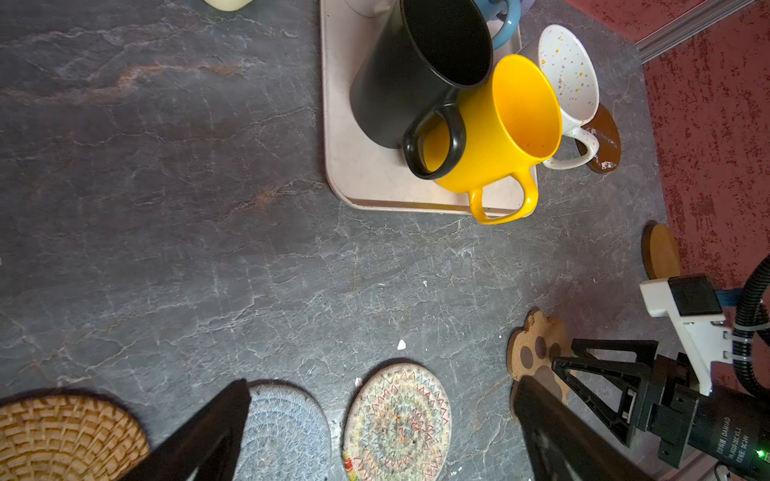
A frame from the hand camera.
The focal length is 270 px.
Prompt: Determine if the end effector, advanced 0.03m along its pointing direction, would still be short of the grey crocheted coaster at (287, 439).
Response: Yes.

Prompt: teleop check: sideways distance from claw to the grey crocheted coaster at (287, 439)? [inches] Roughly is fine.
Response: Left by 3in.

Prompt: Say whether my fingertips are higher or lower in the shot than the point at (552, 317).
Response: Lower.

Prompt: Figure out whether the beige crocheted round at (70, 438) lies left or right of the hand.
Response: Left.

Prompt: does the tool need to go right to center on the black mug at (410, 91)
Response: Yes.

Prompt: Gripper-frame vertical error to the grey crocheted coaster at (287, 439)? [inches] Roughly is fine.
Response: Down by 5in.

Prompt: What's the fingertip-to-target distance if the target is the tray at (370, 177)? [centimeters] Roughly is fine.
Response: 19cm.

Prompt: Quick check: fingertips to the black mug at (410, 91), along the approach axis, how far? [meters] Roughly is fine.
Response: 0.16m.

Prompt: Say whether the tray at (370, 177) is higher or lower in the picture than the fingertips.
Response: Higher.

